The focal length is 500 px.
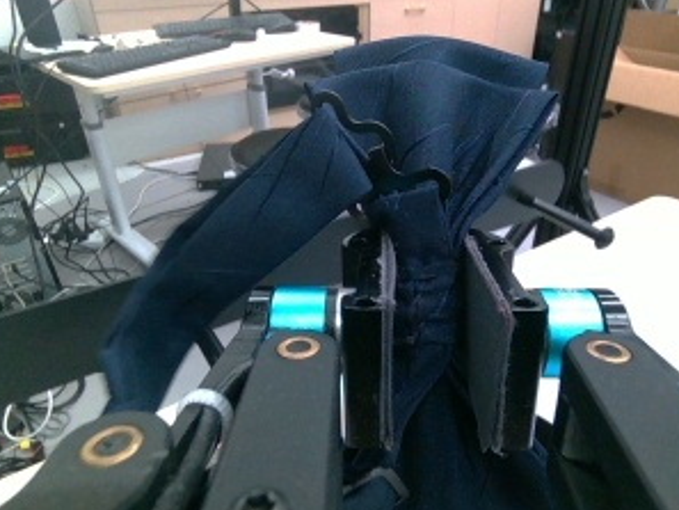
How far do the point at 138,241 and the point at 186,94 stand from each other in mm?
536

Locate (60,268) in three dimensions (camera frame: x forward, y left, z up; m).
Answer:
(1.641, 0.889, -0.043)

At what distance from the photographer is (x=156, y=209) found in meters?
2.081

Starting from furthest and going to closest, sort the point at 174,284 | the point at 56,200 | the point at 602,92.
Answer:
the point at 56,200, the point at 602,92, the point at 174,284

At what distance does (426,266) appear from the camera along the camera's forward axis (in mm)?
91

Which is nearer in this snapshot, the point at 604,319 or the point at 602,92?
the point at 604,319

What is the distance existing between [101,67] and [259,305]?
1286mm

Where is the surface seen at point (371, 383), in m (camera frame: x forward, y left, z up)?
(0.078, -0.005, -0.020)

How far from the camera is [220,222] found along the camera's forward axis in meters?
0.079

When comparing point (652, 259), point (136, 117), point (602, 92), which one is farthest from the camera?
point (136, 117)

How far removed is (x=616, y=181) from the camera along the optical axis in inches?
77.58

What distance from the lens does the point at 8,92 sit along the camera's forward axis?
87.15 inches

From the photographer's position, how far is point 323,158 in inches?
3.07

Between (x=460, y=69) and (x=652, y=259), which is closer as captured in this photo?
(x=460, y=69)

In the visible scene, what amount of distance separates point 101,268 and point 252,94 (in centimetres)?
78.4

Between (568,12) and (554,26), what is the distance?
0.136 metres

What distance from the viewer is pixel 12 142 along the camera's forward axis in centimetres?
229.7

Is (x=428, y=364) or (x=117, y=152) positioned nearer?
(x=428, y=364)

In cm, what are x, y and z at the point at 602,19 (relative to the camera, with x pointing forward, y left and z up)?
(115.3, -64.3, 57.6)

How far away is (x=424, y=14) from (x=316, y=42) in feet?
5.438

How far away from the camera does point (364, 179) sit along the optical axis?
0.263ft

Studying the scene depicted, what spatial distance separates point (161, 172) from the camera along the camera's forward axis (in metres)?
2.418

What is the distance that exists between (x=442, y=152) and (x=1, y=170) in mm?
1742
